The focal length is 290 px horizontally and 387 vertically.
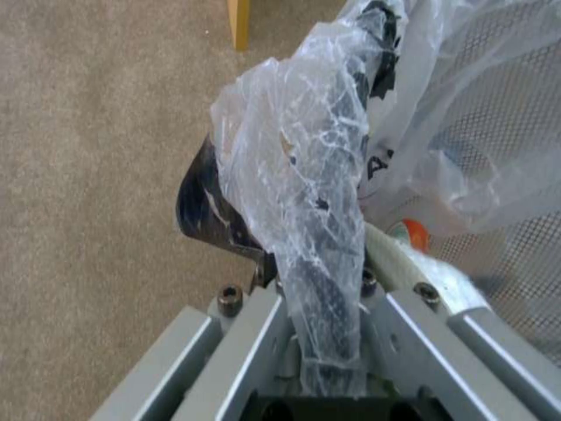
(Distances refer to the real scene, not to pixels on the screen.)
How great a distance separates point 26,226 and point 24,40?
0.943 feet

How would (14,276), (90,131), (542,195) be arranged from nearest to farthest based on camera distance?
(542,195) → (14,276) → (90,131)

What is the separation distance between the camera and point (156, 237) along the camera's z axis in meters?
0.456

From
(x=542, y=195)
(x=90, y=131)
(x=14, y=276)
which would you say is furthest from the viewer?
(x=90, y=131)

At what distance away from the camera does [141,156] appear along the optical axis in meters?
0.496

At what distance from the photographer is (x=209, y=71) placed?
574 mm

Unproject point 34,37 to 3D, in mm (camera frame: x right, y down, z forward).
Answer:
(-458, -247, 535)

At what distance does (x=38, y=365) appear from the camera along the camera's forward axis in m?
0.379

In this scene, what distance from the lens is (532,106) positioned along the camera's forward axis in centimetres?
17.2

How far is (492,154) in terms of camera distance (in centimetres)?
19.6

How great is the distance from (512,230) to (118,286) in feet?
1.532

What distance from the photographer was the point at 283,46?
24.32 inches

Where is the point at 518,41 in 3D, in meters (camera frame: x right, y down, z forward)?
(0.134, -0.073, 0.160)

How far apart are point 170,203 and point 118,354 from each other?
0.600 feet

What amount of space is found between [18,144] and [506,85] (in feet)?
2.087

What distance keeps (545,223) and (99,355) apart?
0.490 meters

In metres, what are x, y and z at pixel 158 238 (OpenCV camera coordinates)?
(-0.191, 0.030, 0.456)

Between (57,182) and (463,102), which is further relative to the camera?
(57,182)

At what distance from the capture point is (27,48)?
1.725 feet

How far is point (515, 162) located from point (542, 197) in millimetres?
22

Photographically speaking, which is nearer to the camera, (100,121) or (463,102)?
(463,102)

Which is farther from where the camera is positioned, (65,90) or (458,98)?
(65,90)

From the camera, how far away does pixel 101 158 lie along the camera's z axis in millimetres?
484
